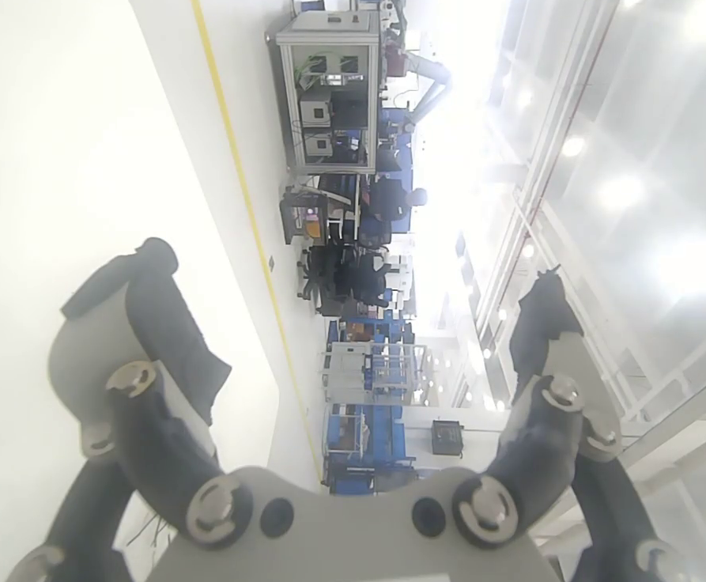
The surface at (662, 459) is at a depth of 4.293 meters.
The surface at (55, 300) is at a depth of 0.311 meters.
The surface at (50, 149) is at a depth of 0.294 meters.
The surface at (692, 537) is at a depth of 3.918 meters.
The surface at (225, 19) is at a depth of 2.072 meters.
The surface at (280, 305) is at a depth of 3.523 meters.
